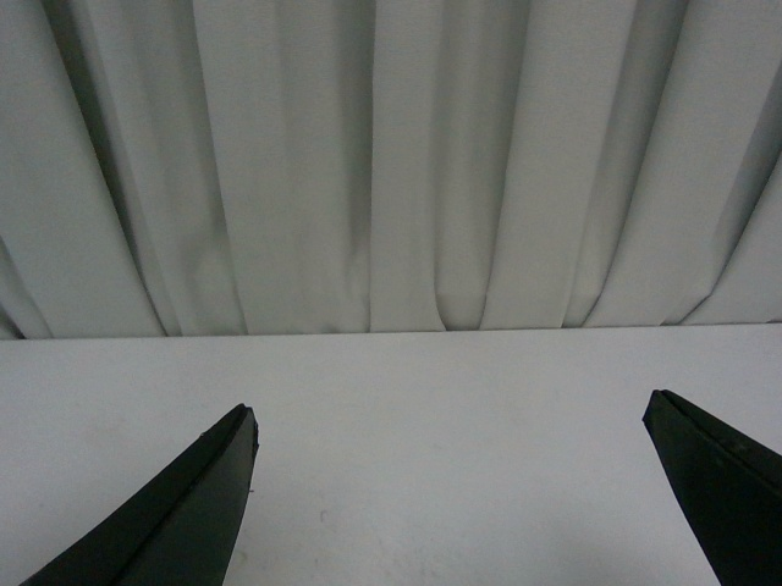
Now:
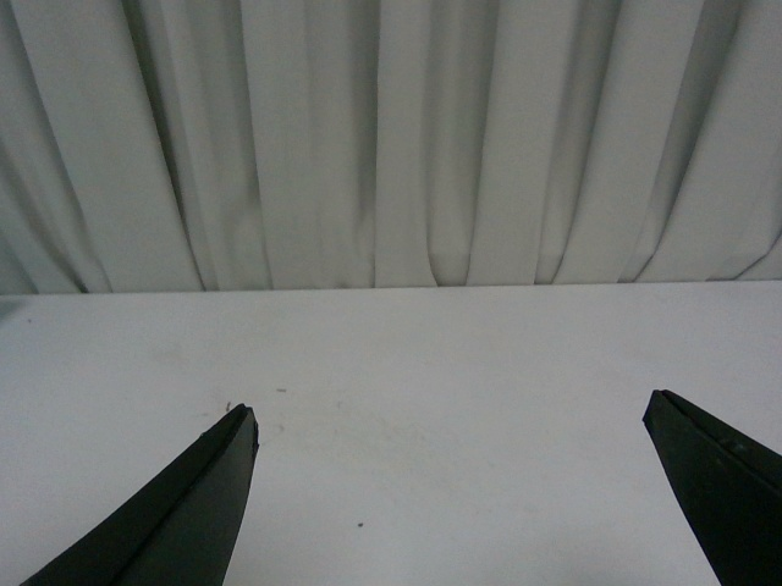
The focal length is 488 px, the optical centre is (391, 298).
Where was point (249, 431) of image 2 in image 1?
on the gripper
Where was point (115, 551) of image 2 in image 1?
on the gripper
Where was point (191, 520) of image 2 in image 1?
on the gripper
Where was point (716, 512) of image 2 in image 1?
on the gripper
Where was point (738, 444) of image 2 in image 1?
on the gripper
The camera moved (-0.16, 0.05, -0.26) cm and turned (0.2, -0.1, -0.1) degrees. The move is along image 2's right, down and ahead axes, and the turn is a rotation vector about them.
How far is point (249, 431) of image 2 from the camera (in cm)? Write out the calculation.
Same point in image 1: it moves with the camera, so can't triangulate
Depth by eye ≈ 9.9 cm
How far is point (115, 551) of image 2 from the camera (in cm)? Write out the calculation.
Same point in image 1: it moves with the camera, so can't triangulate
Depth by eye ≈ 6.5 cm
